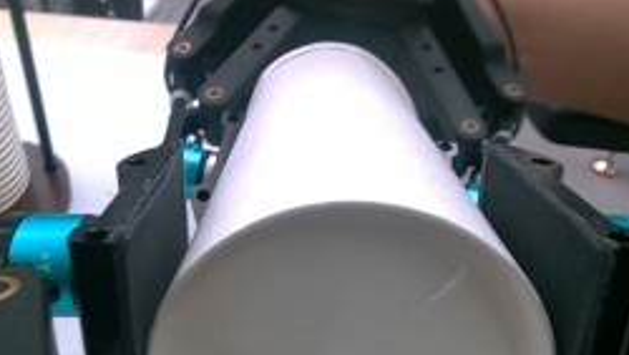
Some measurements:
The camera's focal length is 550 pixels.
From the camera's viewpoint, is pixel [147, 235] closer in than pixel [285, 21]?
Yes
Pixel [607, 49] from pixel [147, 235], distance (inches)? Round it.
12 in
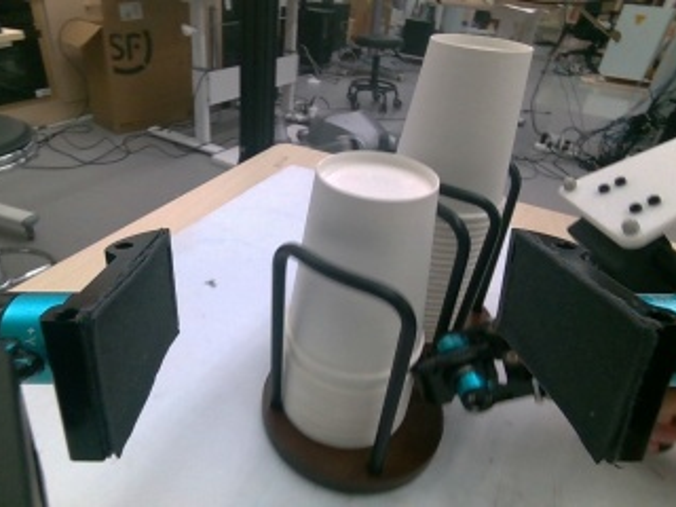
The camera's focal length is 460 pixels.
From the camera's viewpoint, is pixel [499, 66] closer in than pixel [161, 193]?
Yes
Pixel [499, 66] from pixel [379, 87], distance (inches)? Round it.
128 in
